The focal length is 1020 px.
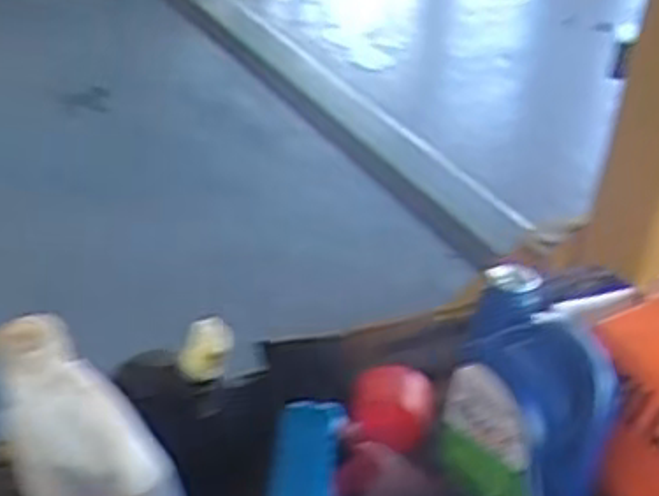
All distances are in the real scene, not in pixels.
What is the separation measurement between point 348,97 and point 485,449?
2179 millimetres

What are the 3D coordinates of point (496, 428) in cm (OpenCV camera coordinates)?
(13.0, 14.0, 79.2)

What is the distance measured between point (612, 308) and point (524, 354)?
4.37 inches

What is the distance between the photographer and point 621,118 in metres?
1.935

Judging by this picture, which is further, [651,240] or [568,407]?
[651,240]

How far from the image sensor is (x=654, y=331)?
2.654ft

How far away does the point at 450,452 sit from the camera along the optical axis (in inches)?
32.55

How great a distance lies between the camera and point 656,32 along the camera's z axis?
5.930 feet

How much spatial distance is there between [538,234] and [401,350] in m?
1.317

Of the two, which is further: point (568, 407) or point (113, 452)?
point (568, 407)

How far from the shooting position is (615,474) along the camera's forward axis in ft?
2.572

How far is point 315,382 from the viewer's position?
868mm

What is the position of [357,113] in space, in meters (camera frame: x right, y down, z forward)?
(0.077, -0.371, 2.817)

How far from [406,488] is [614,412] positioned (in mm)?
169

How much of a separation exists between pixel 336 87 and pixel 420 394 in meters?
2.136

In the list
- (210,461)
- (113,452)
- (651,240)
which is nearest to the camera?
(113,452)

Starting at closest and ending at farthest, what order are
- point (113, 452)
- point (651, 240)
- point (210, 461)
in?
1. point (113, 452)
2. point (210, 461)
3. point (651, 240)

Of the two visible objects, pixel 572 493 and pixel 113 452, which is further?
pixel 572 493

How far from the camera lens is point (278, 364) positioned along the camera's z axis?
0.871m

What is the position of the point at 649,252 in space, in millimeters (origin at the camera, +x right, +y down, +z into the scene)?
(644, 9, 2069)

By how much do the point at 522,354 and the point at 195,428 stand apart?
25.0cm

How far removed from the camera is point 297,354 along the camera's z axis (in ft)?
2.908

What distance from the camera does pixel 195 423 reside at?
748 millimetres
